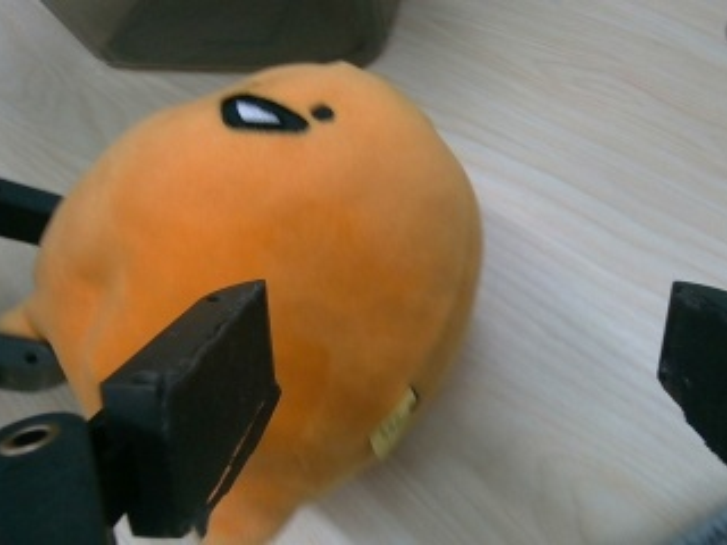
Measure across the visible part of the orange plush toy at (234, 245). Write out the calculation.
Physical size ≈ 10.4 cm
Edges: (127, 134), (405, 422)
Size in the image = √((405 − 127)² + (422 − 134)²) = 400 px
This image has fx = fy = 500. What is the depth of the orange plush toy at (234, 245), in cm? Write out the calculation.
Depth = focal length × physical size ÷ size in the image = 500 × 10.4 ÷ 400 = 13.0 cm
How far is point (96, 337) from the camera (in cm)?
11.5
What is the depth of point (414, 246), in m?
0.135
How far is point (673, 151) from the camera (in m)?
0.234
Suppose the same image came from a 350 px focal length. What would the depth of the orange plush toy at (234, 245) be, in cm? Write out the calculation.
Depth = focal length × physical size ÷ size in the image = 350 × 10.4 ÷ 400 = 9.1 cm
